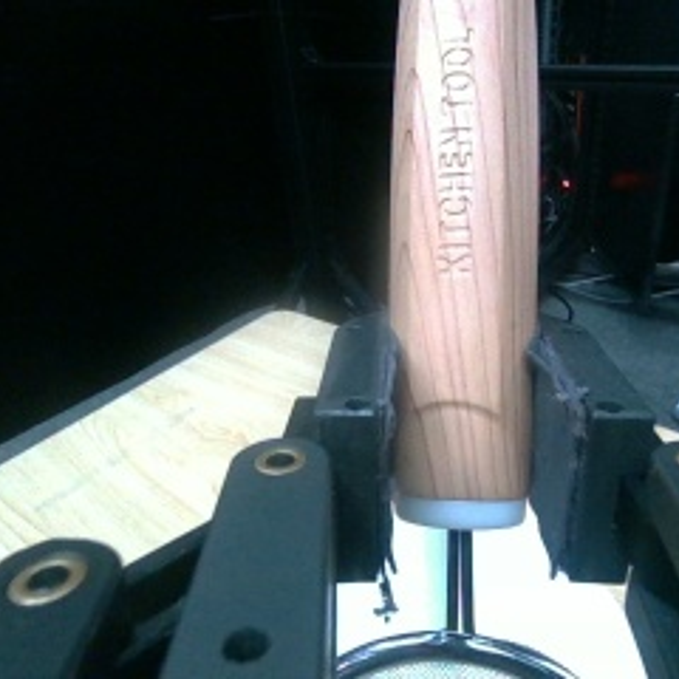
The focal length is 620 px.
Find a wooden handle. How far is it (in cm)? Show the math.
Location: (465, 120)
Edge pixels: (391, 264), (536, 264)
Apparent size = 536 - 391 = 145 px
Physical size ≈ 2.3 cm
Depth = focal length * physical size / apparent size = 620 * 2.3 / 145 = 9.8 cm
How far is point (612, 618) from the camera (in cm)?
34.5
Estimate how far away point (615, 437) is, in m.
0.074
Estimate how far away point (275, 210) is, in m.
1.734
